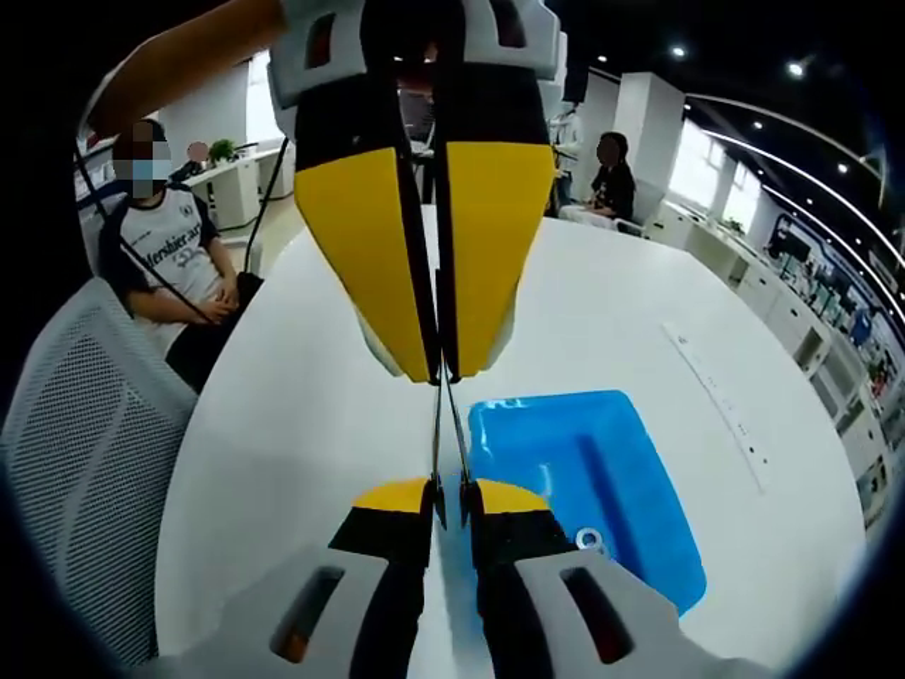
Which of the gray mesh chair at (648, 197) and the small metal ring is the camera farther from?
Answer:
the gray mesh chair
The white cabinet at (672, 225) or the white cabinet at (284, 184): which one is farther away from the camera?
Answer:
the white cabinet at (284, 184)
